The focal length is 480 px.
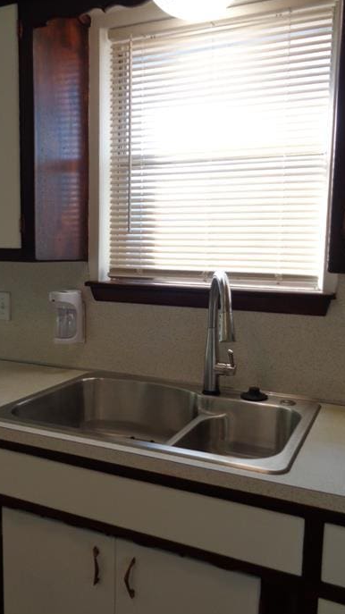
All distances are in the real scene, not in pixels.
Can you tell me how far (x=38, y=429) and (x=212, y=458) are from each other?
0.45m

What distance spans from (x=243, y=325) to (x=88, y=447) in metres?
0.65

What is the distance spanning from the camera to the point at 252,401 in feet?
4.70

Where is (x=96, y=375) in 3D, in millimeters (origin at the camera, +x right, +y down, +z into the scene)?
(-265, 242, 1695)

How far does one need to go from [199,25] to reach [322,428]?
128 centimetres

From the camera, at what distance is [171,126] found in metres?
1.63

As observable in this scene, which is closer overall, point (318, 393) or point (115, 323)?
point (318, 393)

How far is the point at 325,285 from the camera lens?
56.8 inches

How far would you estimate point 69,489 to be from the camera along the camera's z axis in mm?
1151

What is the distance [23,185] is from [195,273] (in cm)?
62

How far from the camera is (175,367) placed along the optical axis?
164 cm

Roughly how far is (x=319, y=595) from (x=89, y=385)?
97 centimetres

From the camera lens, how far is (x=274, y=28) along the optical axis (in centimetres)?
147

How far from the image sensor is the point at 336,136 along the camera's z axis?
3.83ft

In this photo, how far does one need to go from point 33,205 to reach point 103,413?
2.39 feet

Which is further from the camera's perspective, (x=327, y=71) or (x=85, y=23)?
(x=85, y=23)

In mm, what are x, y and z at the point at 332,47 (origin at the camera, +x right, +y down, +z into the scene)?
(458, -740, 1395)

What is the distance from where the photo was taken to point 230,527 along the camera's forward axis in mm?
991

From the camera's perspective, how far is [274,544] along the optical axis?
0.96 m

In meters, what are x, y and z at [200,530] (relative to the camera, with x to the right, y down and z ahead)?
(0.06, 0.47, 1.02)
